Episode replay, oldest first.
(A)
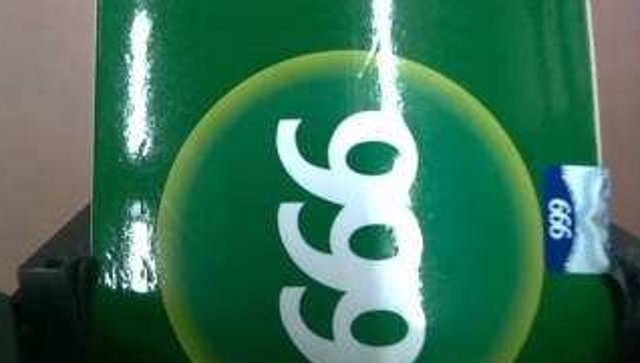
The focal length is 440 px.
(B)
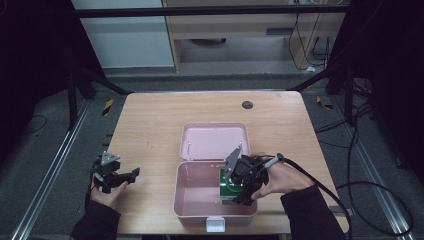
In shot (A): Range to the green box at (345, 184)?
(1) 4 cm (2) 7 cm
2
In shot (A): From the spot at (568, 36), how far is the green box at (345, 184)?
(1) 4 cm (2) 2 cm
1
